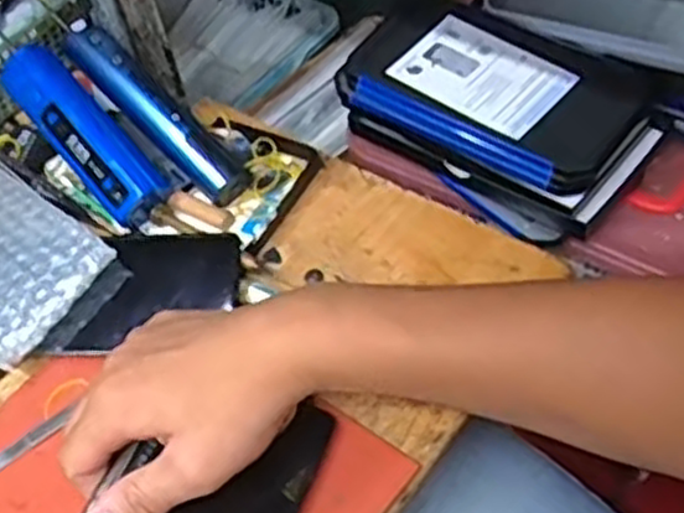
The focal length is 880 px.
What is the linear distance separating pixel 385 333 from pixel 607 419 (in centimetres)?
10.1

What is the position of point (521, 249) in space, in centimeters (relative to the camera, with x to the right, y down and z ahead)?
(9.8, -0.4, 49.4)

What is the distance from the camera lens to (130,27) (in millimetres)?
547

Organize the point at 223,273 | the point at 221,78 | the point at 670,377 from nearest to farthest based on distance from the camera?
1. the point at 670,377
2. the point at 223,273
3. the point at 221,78

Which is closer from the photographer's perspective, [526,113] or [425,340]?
[425,340]

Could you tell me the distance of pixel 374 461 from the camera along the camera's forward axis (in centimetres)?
43.1

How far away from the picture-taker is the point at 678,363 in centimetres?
36.3

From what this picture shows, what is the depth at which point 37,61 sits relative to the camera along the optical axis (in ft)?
1.743

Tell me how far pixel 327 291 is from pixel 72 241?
0.167m

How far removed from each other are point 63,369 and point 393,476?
7.47 inches

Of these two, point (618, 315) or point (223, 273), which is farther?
point (223, 273)

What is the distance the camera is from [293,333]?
386mm

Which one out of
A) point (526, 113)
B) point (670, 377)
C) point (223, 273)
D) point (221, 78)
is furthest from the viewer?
point (221, 78)

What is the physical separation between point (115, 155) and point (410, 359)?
0.787 ft

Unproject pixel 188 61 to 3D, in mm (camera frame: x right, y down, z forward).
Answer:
(-139, -177, 793)

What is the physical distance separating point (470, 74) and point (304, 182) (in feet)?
0.405

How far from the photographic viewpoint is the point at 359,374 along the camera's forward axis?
38.3 cm

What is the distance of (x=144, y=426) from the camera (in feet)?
1.250

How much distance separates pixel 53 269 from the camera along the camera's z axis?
47.9 cm

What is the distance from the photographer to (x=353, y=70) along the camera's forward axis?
562 millimetres

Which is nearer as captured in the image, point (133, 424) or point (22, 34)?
point (133, 424)

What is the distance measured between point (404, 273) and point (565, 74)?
163 millimetres

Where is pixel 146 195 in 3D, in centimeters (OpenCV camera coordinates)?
(-11.6, -3.7, 51.8)
